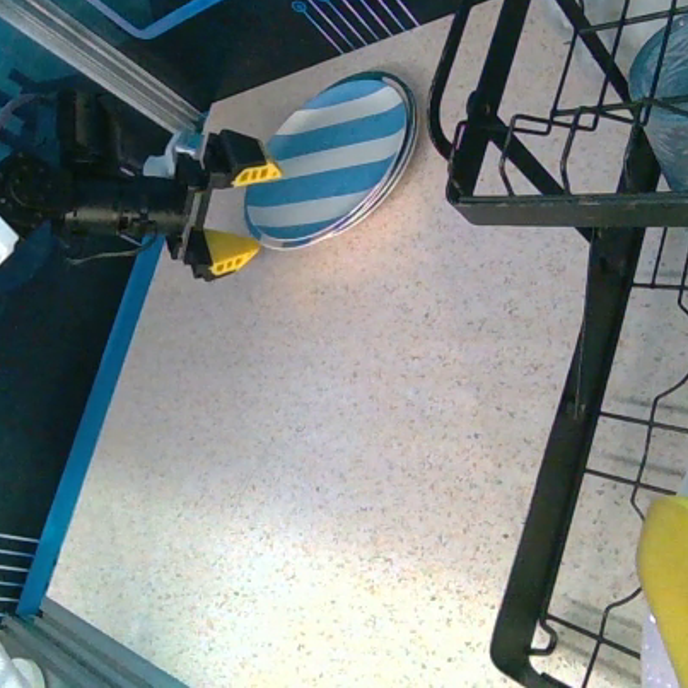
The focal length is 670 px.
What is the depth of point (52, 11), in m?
0.877
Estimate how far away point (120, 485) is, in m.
0.781
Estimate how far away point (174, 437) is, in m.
0.746
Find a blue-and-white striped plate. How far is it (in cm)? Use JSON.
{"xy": [344, 149], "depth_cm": 68.9}
